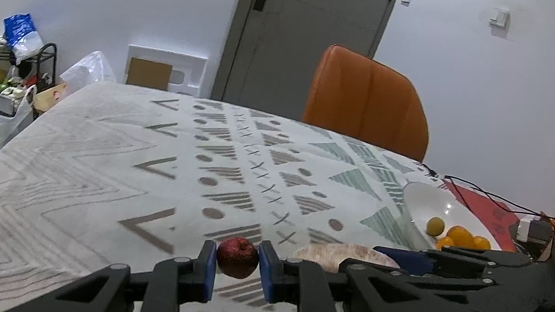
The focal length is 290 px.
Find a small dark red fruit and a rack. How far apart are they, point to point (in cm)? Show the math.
Small dark red fruit: at (237, 257), depth ≈ 13.2 cm
Rack: at (54, 56), depth ≈ 135.9 cm
Gap across the image ≈ 134.2 cm
Depth gap = 135.9 − 13.2 = 122.7 cm
Total distance = √(gap across the image² + depth gap²) = √(134.2² + 122.7²) = 181.8 cm
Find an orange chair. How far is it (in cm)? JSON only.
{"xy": [362, 101], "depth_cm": 77.1}
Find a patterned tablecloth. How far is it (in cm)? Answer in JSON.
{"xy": [93, 171], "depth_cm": 24.3}
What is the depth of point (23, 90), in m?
1.141
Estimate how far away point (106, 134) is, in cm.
30.1
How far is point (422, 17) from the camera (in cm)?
114.7
